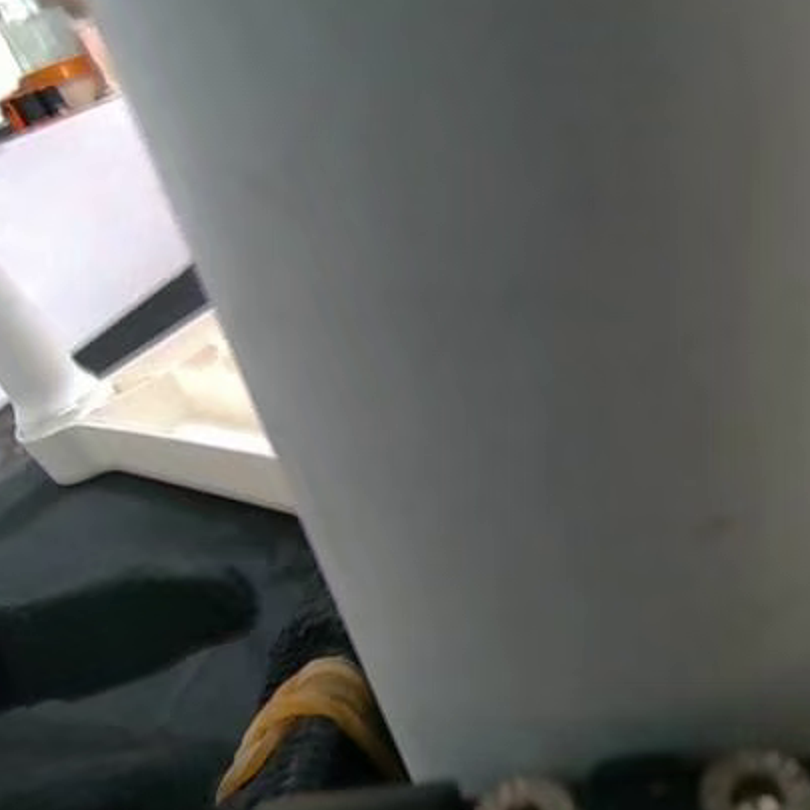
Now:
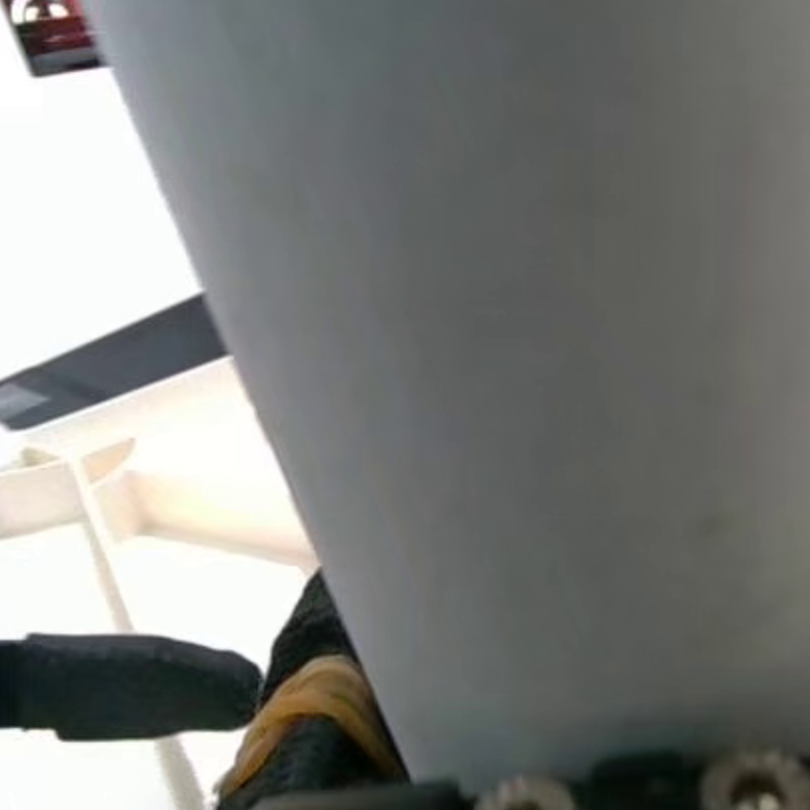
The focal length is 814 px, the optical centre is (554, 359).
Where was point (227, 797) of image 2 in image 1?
on the gripper
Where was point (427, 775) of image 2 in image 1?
on the gripper
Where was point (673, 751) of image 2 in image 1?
on the gripper
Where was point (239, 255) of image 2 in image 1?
on the gripper
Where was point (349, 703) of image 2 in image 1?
on the gripper
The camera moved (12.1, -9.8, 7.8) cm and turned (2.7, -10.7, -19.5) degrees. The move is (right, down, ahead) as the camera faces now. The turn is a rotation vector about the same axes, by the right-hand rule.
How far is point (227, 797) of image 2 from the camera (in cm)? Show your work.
Same point in image 1: it moves with the camera, so can't triangulate
Depth by eye: about 6.5 cm
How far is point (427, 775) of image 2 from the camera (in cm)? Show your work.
Same point in image 1: it moves with the camera, so can't triangulate
Depth by eye: about 6.8 cm
